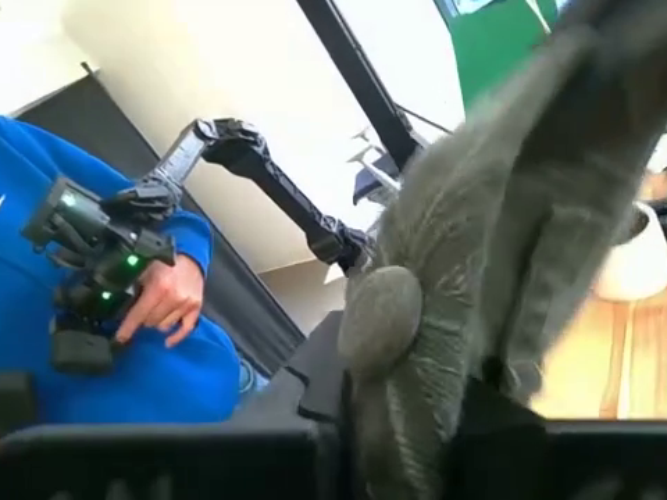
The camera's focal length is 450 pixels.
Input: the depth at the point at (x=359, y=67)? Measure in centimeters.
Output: About 63.5 centimeters
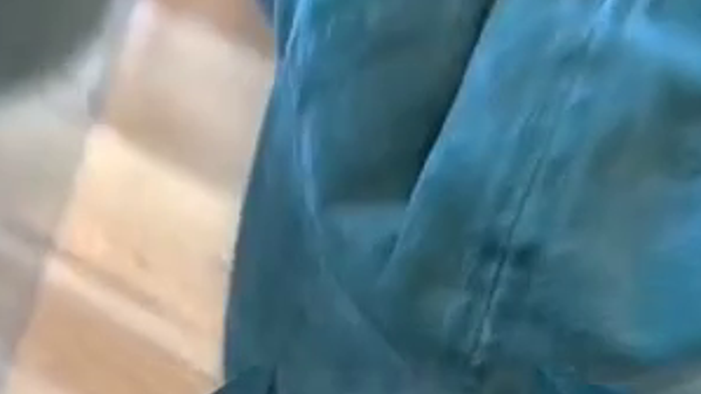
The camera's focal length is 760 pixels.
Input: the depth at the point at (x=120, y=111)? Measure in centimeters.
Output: About 25.2 centimeters
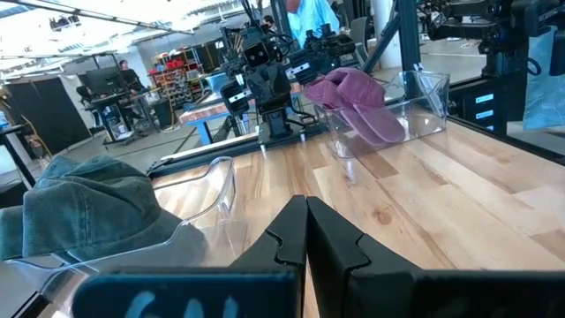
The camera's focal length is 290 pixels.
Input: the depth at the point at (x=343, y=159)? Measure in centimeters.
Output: About 55.9 centimeters
